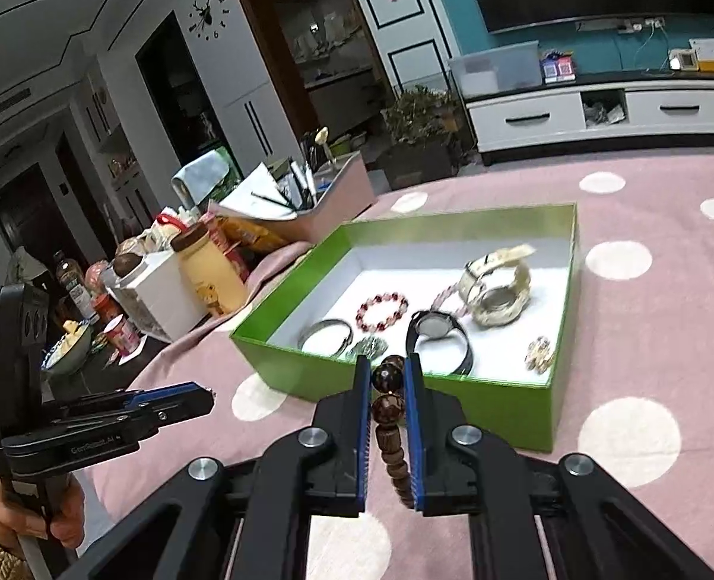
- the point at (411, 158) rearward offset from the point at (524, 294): 4.9 feet
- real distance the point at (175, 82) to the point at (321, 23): 5.9 feet
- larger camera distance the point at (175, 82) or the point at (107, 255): the point at (107, 255)
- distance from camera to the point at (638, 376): 0.7 feet
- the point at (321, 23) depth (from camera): 11.2 feet
